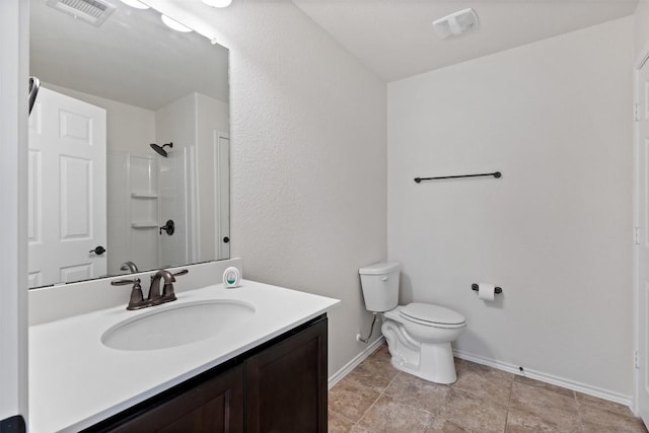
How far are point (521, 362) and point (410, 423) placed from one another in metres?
1.05

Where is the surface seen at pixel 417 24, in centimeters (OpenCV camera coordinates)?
(58, -119, 187)

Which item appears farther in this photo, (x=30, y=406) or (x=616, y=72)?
(x=616, y=72)

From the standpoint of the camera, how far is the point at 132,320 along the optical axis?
2.96ft

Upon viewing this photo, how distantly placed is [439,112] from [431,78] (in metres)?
0.29

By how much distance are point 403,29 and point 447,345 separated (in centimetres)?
210

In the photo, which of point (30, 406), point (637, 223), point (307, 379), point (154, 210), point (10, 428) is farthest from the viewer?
point (637, 223)

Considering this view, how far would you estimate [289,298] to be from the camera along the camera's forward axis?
1.07m

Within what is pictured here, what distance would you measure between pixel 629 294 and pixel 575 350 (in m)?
0.47

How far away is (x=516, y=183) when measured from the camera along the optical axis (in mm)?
2105

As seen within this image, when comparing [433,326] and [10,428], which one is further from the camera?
[433,326]

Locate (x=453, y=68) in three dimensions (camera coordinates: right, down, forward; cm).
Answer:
(101, -115, 234)

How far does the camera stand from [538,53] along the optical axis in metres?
2.03

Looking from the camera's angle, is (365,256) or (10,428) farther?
(365,256)

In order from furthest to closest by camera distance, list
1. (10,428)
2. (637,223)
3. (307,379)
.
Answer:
1. (637,223)
2. (307,379)
3. (10,428)

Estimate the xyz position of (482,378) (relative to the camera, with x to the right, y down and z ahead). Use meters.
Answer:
(1.08, 1.11, 2.05)

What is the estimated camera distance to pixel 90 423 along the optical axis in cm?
47

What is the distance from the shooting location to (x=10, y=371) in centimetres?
34

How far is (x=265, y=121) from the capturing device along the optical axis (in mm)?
1526

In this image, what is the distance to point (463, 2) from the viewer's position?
1.69 m

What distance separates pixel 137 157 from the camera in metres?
1.09

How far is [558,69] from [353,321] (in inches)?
86.7

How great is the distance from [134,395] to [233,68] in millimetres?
1308
